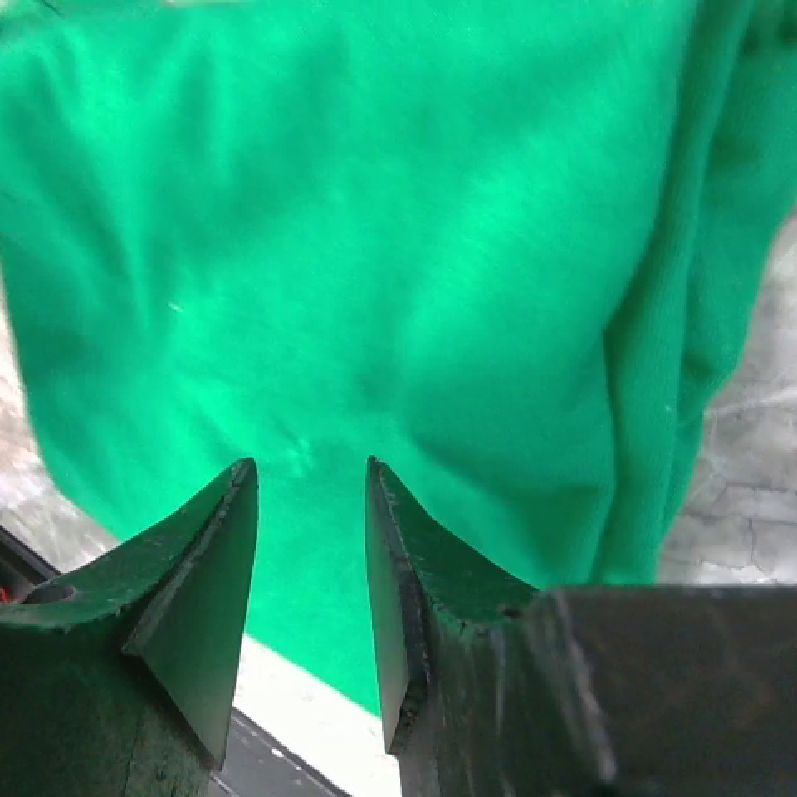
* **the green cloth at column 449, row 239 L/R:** Right
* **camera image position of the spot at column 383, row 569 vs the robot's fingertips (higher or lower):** Lower
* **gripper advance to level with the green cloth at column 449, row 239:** 1.7 centimeters
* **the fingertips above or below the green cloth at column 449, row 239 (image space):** Below
